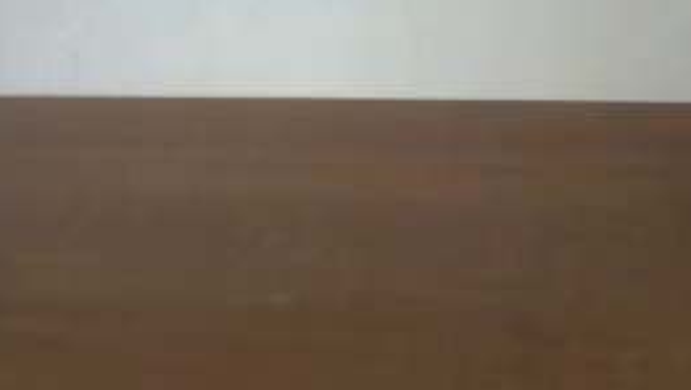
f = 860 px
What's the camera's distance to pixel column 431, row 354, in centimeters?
38.2 centimeters
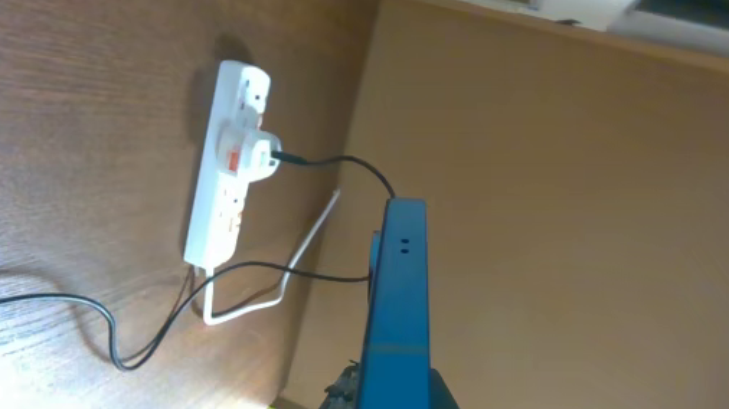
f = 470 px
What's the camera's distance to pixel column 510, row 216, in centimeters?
77.0 centimeters
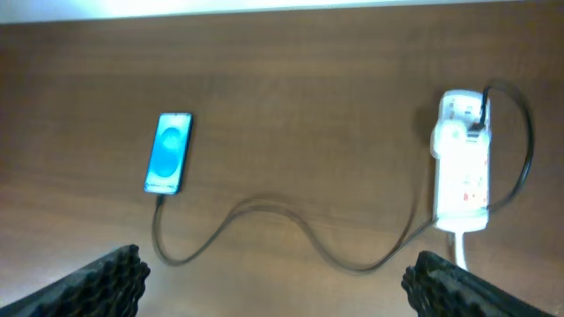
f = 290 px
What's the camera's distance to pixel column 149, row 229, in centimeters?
53.1 centimeters
